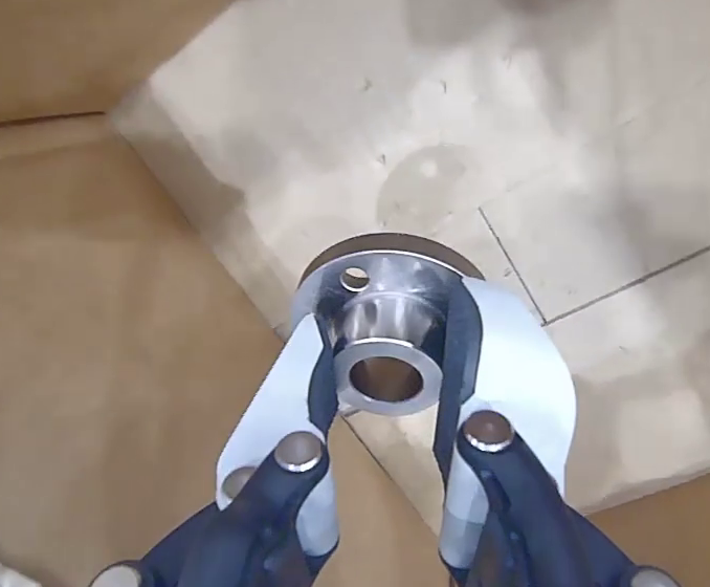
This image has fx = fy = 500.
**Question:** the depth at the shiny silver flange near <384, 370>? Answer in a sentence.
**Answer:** The estimated depth of the shiny silver flange near <384, 370> from the camera is 135 mm.

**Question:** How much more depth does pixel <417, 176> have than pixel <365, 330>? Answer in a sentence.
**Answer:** Along the optical axis, pixel <417, 176> lies beyond pixel <365, 330> by 87 mm.

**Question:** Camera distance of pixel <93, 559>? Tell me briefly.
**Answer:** Pixel <93, 559> is at a depth of 127 mm.

